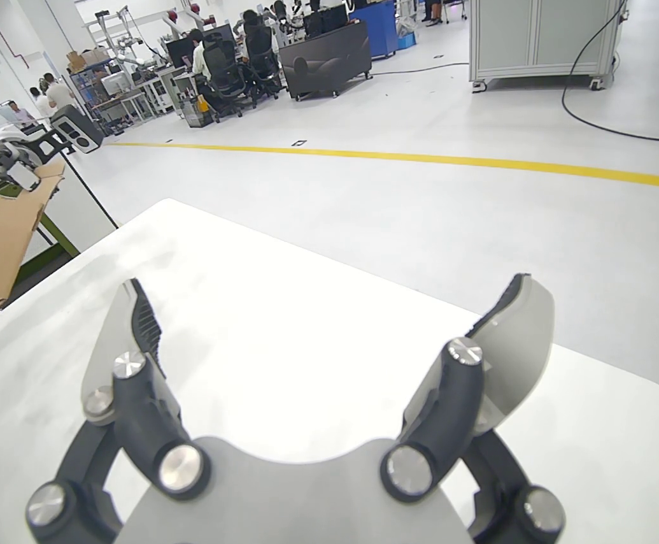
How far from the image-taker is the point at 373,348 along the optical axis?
0.339 metres

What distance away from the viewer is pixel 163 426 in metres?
0.064

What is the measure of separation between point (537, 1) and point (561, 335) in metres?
2.200

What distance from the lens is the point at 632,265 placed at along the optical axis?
1009 mm

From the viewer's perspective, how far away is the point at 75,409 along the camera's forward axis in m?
0.376

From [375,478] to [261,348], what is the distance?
338mm

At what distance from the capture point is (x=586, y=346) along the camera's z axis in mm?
867

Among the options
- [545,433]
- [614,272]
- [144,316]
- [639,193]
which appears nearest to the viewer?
[144,316]

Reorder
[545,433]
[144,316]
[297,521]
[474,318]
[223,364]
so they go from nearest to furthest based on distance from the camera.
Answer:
[297,521], [144,316], [545,433], [474,318], [223,364]

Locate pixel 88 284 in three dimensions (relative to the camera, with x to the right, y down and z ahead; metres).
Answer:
(-0.498, 0.026, 0.588)

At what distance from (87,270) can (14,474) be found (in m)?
0.426

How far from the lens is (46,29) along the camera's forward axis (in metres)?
3.623

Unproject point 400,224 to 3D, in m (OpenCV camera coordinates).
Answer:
(0.334, -0.230, 1.436)

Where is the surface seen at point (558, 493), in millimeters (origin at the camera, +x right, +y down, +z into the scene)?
(166, 161, 214)

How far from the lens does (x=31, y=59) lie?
4123 millimetres

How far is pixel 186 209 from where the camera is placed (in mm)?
720

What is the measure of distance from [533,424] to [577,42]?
2.667 metres

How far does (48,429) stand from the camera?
1.193ft

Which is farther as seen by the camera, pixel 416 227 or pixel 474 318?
pixel 416 227

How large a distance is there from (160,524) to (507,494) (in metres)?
0.073

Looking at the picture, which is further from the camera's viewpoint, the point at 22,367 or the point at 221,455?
the point at 22,367

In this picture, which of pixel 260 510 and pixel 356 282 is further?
pixel 356 282

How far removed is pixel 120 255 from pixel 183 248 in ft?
0.585
